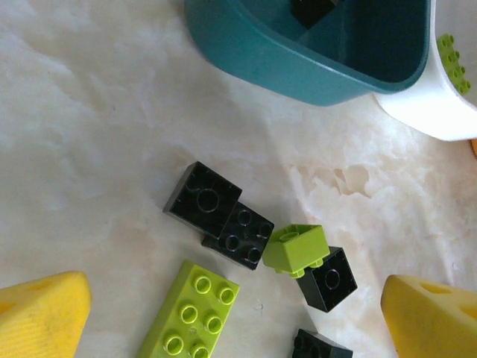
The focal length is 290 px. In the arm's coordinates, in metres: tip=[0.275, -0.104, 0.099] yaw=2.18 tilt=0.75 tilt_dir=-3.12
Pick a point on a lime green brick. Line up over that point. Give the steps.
Lime green brick: at (192, 315)
Spot straight below the gripper: (165, 259)
Error right in the picture ≈ 0.011 m
Error up in the picture ≈ -0.027 m
Picture right, in the arm's axes = (cos(yaw), sin(yaw)) = (cos(2.18), sin(2.18)) = (-0.572, 0.820)
Picture up, in the arm's axes = (-sin(yaw), cos(yaw)) = (-0.820, -0.572)
Move = error right × picture right + error up × picture up = 0.011 × (-0.572, 0.820) + (-0.027) × (-0.820, -0.572) = (0.016, 0.024) m
Target = tip + move = (0.275, -0.104) + (0.016, 0.024) = (0.291, -0.080) m
Distance to move = √(0.016² + 0.024²) = 0.029 m
Lined up before moving (within 0.02 m)? 0.029 ≥ 0.02, so no
